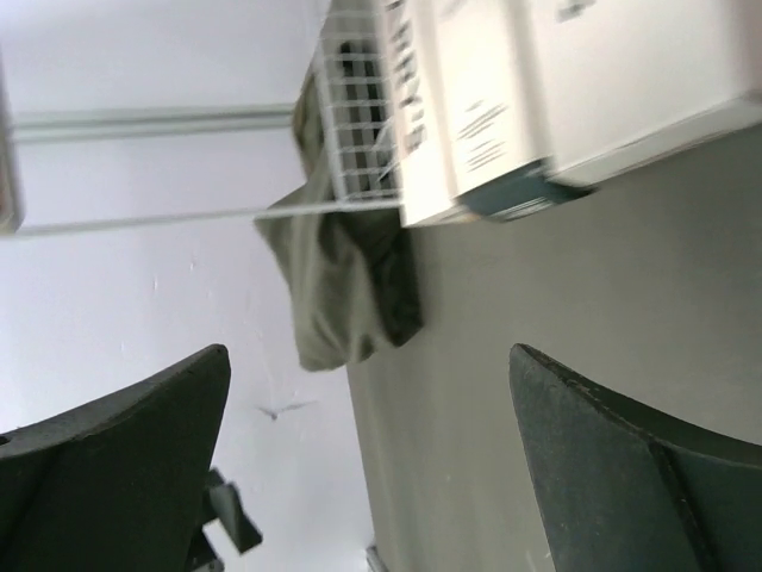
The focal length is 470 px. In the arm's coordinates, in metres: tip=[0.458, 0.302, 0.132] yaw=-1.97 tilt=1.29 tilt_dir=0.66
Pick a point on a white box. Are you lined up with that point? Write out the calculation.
White box: at (647, 78)
Going straight down, the gripper lands at: (639, 310)
Error right in the picture ≈ 0.029 m
Error up in the picture ≈ 0.081 m
Picture right, in the arm's axes = (cos(yaw), sin(yaw)) = (cos(-1.97), sin(-1.97)) = (-0.389, -0.921)
Picture up, in the arm's axes = (-sin(yaw), cos(yaw)) = (0.921, -0.389)
Move = error right × picture right + error up × picture up = 0.029 × (-0.389, -0.921) + 0.081 × (0.921, -0.389) = (0.063, -0.058) m
Target = tip + move = (0.458, 0.302) + (0.063, -0.058) = (0.521, 0.244) m
Distance to move = √(0.063² + (-0.058)²) = 0.086 m
Lined up (within 0.02 m)? 0.086 ≥ 0.02, so no
